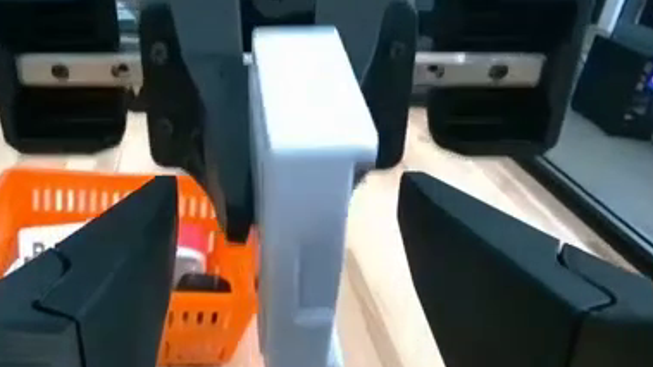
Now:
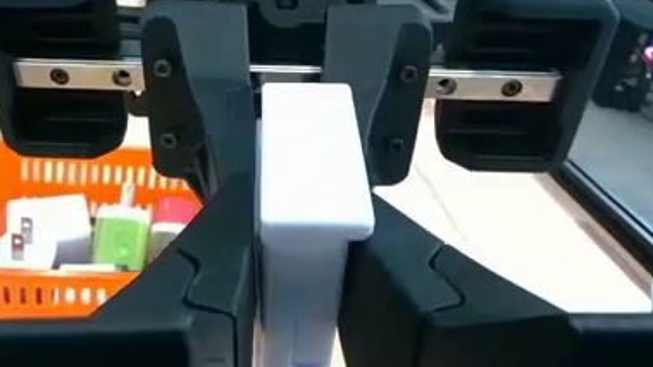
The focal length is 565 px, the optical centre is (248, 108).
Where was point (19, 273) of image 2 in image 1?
hidden
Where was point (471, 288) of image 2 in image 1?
on the gripper
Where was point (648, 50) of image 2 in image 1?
out of view
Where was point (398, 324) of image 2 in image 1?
on the gripper
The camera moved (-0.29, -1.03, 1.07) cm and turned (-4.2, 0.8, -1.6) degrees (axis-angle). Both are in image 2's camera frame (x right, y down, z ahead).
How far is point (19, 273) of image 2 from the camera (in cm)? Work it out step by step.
In image 1: hidden, so can't triangulate
Depth by eye ≈ 25.1 cm
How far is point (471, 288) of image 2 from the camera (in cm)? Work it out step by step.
In image 1: it moves with the camera, so can't triangulate
Depth by eye ≈ 6.3 cm
